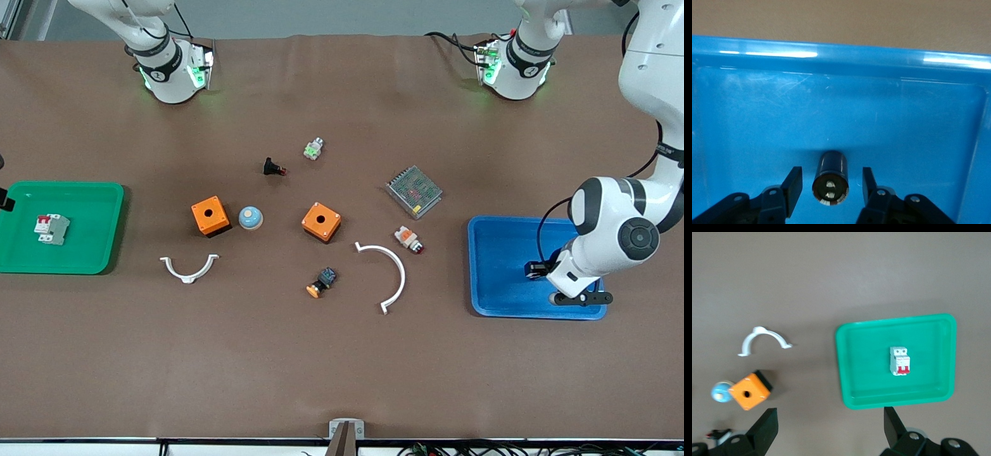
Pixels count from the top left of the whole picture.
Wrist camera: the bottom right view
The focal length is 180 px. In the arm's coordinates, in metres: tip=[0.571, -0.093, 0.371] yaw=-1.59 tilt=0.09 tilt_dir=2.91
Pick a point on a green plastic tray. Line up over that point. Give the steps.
Green plastic tray: at (846, 367)
Spot straight below the gripper: (839, 341)
Gap right in the picture ≈ 0.018 m
Gap up in the picture ≈ -0.082 m
Picture right, in the arm's axes = (cos(yaw), sin(yaw)) = (cos(-1.59), sin(-1.59)) = (-0.019, -1.000)
Picture up, in the arm's axes = (-sin(yaw), cos(yaw)) = (1.000, -0.019)
Move = gap right × picture right + gap up × picture up = 0.018 × (-0.019, -1.000) + (-0.082) × (1.000, -0.019) = (-0.082, -0.016) m
New position = tip + move = (0.571, -0.093) + (-0.082, -0.016) = (0.489, -0.109) m
Distance to move = √((-0.082)² + (-0.016)²) = 0.084 m
Lined up before the move (within 0.02 m)? 0.084 ≥ 0.02, so no
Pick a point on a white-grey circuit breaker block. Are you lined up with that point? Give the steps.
White-grey circuit breaker block: at (899, 361)
Spot straight below the gripper: (839, 341)
Gap right in the picture ≈ 0.157 m
Gap up in the picture ≈ -0.047 m
Picture right, in the arm's axes = (cos(yaw), sin(yaw)) = (cos(-1.59), sin(-1.59)) = (-0.019, -1.000)
Picture up, in the arm's axes = (-sin(yaw), cos(yaw)) = (1.000, -0.019)
Move = gap right × picture right + gap up × picture up = 0.157 × (-0.019, -1.000) + (-0.047) × (1.000, -0.019) = (-0.050, -0.156) m
New position = tip + move = (0.571, -0.093) + (-0.050, -0.156) = (0.521, -0.249) m
Distance to move = √((-0.050)² + (-0.156)²) = 0.164 m
Lined up (within 0.02 m)? 0.164 ≥ 0.02, so no
